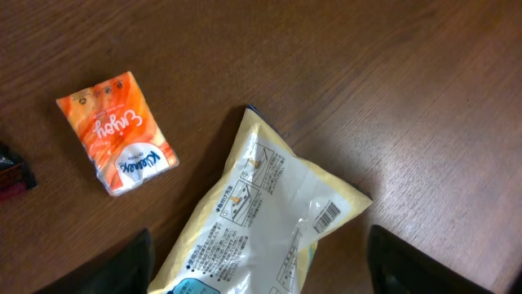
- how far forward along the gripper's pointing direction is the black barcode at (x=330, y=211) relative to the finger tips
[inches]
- About 3.6 inches
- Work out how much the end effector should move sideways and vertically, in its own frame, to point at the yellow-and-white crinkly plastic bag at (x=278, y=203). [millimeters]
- Right 14 millimeters, down 56 millimeters
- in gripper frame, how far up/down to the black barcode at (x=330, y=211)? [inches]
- Down 2.4 inches
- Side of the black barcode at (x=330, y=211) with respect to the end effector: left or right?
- Right
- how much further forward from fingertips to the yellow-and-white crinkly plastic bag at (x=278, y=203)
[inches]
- About 3.7 inches
